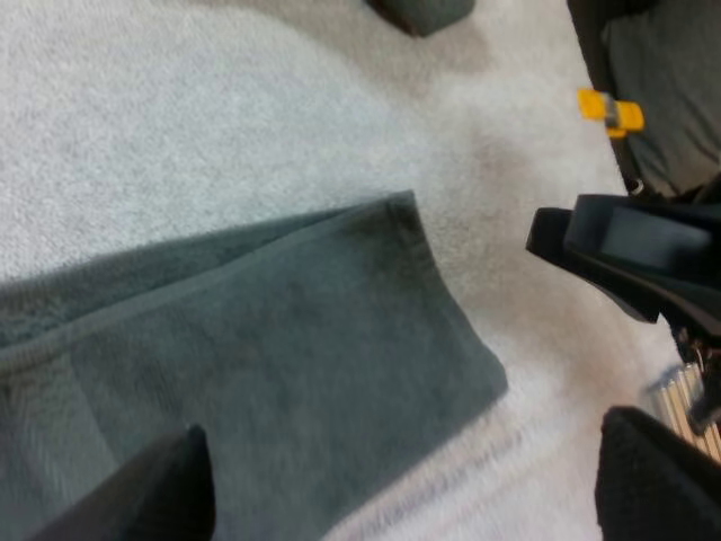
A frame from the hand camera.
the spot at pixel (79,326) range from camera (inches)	11.1
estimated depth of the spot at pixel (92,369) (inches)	11.0
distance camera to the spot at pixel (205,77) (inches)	13.8
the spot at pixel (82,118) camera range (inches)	11.9
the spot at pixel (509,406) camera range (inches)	17.7
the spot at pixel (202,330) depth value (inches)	12.4
